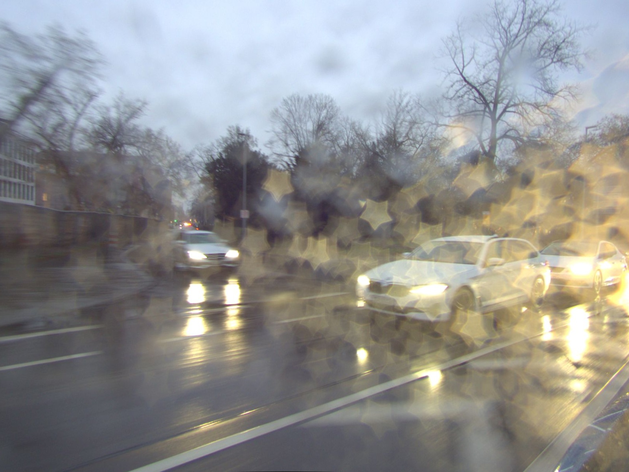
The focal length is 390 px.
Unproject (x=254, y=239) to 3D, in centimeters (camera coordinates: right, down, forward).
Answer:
(-458, 24, 2945)

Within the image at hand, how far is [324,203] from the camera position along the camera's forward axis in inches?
1358

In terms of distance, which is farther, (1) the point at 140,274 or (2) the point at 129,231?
(2) the point at 129,231

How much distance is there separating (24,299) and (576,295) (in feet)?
43.3

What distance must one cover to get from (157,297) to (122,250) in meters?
15.4

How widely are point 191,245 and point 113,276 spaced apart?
10.9 ft

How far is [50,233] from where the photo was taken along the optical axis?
1722 centimetres

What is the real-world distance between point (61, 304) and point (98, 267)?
694cm

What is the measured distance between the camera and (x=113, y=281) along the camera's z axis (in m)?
10.8

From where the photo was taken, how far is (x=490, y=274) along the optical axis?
7.02m

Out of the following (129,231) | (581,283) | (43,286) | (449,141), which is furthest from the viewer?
(129,231)

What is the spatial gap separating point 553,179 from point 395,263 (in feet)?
82.7

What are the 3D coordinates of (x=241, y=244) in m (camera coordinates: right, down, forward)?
(-5.84, 0.63, 30.98)

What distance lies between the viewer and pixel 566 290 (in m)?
10.9

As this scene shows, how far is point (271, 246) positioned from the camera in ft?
94.0

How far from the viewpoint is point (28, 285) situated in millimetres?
9197

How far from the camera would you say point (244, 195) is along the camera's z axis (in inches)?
1624

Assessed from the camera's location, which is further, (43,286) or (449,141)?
(449,141)

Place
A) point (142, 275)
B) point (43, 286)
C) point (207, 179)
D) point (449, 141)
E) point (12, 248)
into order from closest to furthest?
1. point (43, 286)
2. point (142, 275)
3. point (12, 248)
4. point (449, 141)
5. point (207, 179)

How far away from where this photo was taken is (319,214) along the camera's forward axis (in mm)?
34140

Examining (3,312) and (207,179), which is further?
(207,179)

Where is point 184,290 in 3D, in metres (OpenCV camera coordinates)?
(-3.32, 1.32, 9.73)

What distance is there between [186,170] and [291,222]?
4219 centimetres
